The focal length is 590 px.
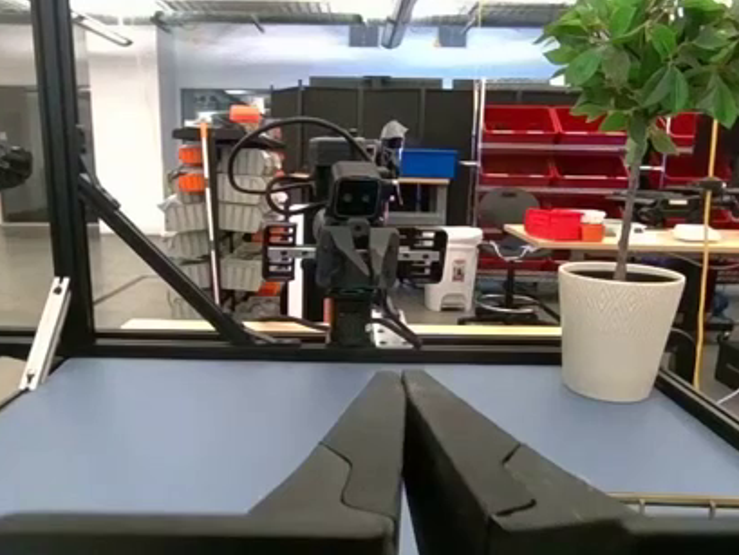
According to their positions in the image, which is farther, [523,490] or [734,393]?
[734,393]

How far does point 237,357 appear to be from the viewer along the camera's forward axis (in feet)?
2.376

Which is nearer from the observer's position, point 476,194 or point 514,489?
point 514,489

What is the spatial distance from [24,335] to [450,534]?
816mm

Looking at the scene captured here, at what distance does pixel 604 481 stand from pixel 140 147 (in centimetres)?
526.9

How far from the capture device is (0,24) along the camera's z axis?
463.1 centimetres

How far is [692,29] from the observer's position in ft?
1.848

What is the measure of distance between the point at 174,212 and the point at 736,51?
2.363m

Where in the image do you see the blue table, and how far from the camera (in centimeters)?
(176, 436), 52.4 centimeters

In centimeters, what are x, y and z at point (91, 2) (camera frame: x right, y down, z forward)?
(-234.4, -230.8, 480.5)

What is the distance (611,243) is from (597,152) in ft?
4.919

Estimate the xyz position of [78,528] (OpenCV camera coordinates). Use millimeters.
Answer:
(-17, 15, 33)

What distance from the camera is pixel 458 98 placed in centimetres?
402.7

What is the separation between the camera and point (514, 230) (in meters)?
2.786

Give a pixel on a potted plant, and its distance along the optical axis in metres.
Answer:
[617,335], 0.609 metres

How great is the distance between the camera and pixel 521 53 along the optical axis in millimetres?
5073

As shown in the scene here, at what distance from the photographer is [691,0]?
55.7cm

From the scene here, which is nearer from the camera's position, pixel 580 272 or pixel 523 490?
pixel 523 490

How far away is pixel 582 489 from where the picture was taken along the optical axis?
6.4cm
